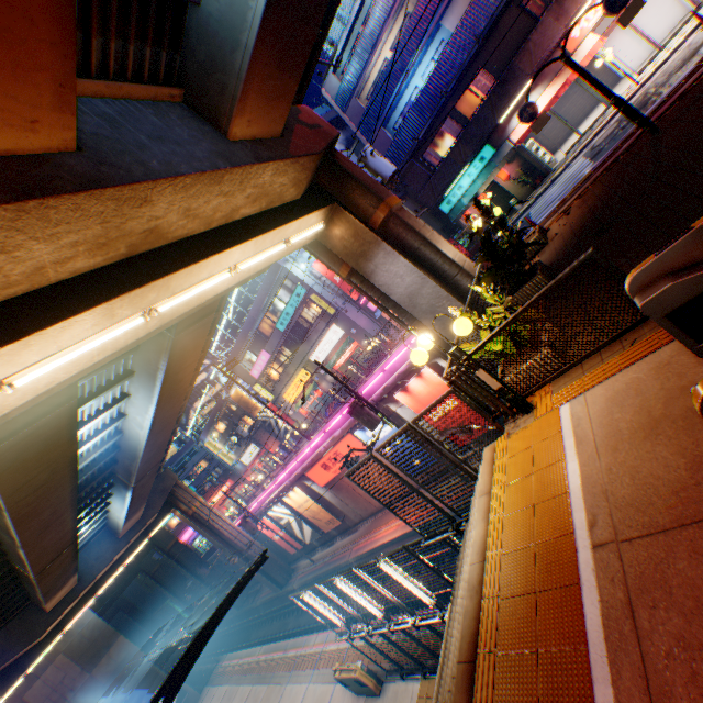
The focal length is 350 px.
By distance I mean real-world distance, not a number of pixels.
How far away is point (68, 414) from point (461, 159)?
22.1 metres

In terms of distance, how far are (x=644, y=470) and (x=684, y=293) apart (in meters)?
1.62

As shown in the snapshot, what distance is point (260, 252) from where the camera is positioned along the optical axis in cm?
923

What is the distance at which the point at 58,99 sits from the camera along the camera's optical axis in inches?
175

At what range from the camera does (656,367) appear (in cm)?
394

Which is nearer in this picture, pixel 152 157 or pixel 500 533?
pixel 500 533

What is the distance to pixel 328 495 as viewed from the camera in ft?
86.5

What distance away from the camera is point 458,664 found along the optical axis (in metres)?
3.55

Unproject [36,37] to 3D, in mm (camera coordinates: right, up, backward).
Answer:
(-3468, 3455, -3873)

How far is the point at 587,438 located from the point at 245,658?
3576cm

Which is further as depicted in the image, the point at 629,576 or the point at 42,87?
the point at 42,87

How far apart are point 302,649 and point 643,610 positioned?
81.7ft

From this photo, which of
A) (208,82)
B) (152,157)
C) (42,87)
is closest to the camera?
(42,87)

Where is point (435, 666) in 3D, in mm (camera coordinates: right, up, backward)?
(2813, -10534, -11766)

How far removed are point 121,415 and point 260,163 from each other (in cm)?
1401

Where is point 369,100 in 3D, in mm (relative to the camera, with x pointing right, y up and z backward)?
(1222, 16926, -23703)

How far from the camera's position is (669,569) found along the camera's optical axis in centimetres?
257

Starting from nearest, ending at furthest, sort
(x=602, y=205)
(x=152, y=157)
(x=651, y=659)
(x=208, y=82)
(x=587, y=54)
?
(x=651, y=659)
(x=152, y=157)
(x=208, y=82)
(x=602, y=205)
(x=587, y=54)

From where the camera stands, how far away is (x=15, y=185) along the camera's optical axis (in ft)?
13.5

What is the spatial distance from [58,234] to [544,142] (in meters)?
29.3

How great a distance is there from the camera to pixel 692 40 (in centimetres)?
1406

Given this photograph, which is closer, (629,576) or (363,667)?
(629,576)

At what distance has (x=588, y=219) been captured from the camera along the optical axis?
913cm
